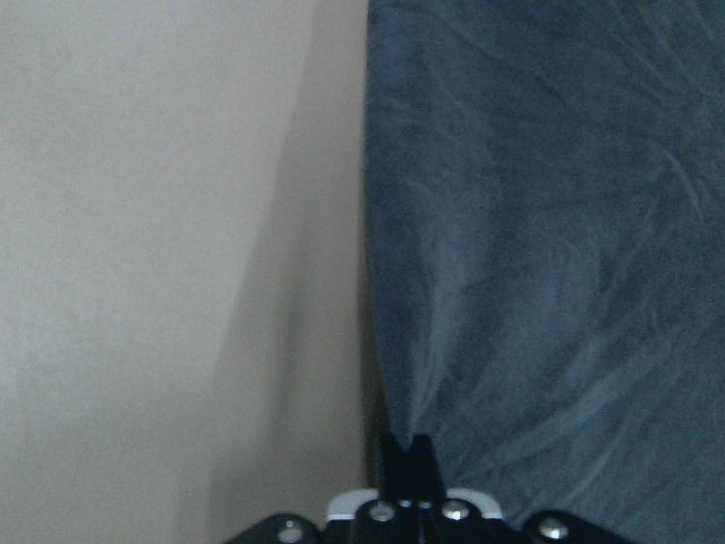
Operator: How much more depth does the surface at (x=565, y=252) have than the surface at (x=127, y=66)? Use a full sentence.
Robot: Behind the surface at (x=127, y=66), at a greater camera distance, sits the surface at (x=565, y=252), by 61 mm.
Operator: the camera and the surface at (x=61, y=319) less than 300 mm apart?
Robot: Yes.
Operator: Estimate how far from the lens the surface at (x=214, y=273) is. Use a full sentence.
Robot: The z-distance from the camera to the surface at (x=214, y=273) is 164 mm.
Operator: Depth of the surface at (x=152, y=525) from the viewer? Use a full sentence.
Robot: The camera is separated from the surface at (x=152, y=525) by 146 mm.
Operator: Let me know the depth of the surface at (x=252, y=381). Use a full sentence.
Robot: The surface at (x=252, y=381) appears at a camera distance of 164 mm.
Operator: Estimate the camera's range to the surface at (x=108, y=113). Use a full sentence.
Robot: The surface at (x=108, y=113) appears at a camera distance of 157 mm.
